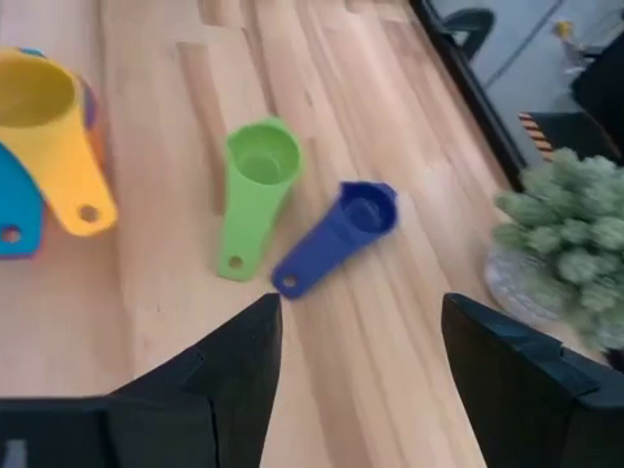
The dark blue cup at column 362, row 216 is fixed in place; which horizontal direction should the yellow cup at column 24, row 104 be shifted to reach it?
right

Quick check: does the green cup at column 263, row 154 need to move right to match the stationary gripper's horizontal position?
yes

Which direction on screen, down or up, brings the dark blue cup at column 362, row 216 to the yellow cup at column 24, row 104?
up

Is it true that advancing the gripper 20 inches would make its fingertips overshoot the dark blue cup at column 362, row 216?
yes

